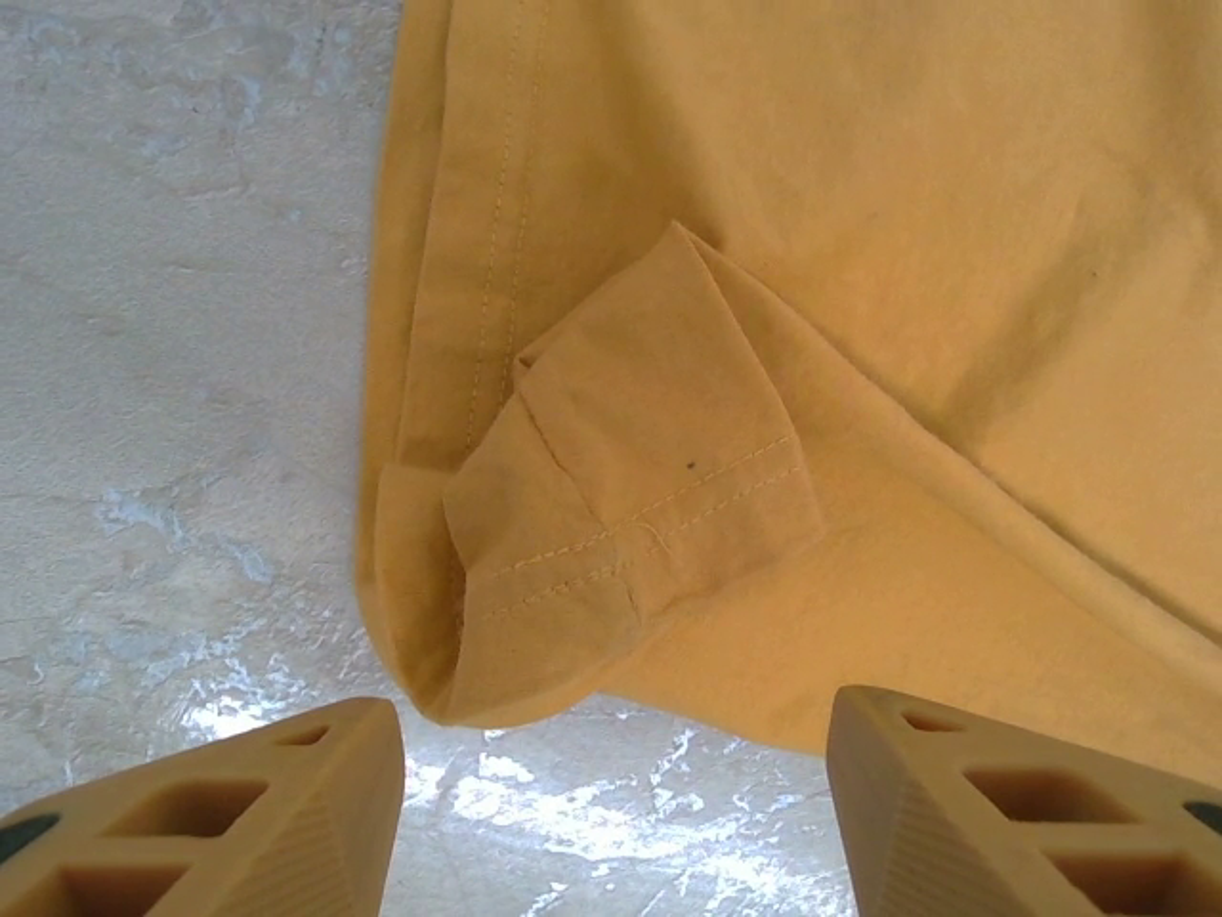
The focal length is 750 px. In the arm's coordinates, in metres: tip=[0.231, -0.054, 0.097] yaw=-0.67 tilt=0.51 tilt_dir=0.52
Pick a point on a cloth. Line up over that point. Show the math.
Cloth: at (795, 323)
Going straight down, the gripper lands at: (555, 636)
Offset right in the image ≈ 0.058 m
Offset up in the image ≈ 0.067 m
Image right, in the arm's axes = (cos(yaw), sin(yaw)) = (cos(-0.67), sin(-0.67)) = (0.784, -0.621)
Image up, in the arm's axes = (-sin(yaw), cos(yaw)) = (0.621, 0.784)
Move = offset right × image right + offset up × image up = 0.058 × (0.784, -0.621) + 0.067 × (0.621, 0.784) = (0.087, 0.017) m
Target = tip + move = (0.231, -0.054) + (0.087, 0.017) = (0.318, -0.037) m
Length of the move = √(0.087² + 0.017²) = 0.089 m
Lined up before the move (within 0.02 m)? 0.089 ≥ 0.02, so no
